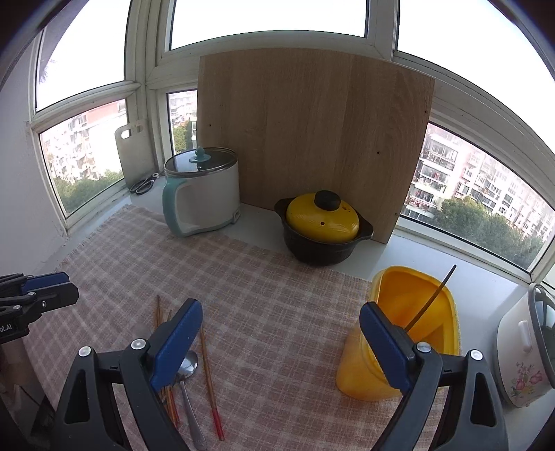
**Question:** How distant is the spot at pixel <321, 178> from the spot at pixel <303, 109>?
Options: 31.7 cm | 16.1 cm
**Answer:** 16.1 cm

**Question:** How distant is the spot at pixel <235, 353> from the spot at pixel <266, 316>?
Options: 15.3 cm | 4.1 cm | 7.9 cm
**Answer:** 7.9 cm

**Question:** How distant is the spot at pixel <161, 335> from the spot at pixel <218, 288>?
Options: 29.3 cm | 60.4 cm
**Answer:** 29.3 cm

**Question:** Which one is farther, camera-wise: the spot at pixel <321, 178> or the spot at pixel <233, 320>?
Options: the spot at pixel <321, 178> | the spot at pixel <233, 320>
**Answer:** the spot at pixel <321, 178>

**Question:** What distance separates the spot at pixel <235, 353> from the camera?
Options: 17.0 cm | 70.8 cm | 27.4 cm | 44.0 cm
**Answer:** 27.4 cm

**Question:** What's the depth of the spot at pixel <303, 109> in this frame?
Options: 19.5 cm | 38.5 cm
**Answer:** 38.5 cm

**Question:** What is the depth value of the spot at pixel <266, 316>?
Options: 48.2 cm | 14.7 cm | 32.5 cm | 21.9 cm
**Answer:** 32.5 cm

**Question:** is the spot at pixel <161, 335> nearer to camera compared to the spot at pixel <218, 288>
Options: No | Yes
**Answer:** Yes

